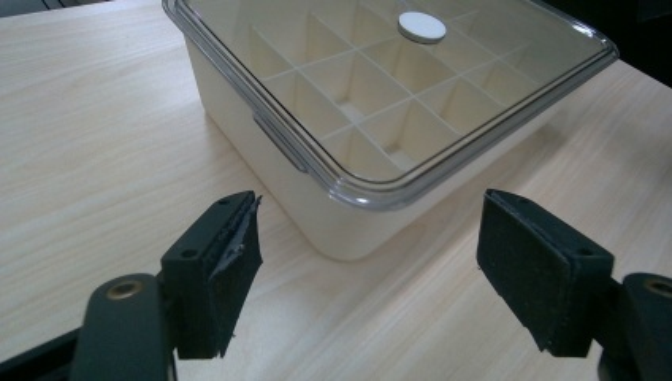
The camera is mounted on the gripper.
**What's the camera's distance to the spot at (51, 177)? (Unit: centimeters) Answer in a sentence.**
Along the camera's viewing axis, the spot at (51, 177) is 21.7 cm out.

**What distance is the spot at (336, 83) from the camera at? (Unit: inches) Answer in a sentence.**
The depth of the spot at (336, 83) is 11.0 in.

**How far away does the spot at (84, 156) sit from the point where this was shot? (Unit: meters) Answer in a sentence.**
The range from the camera to the spot at (84, 156) is 0.229 m.

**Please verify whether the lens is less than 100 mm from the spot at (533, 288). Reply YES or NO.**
YES

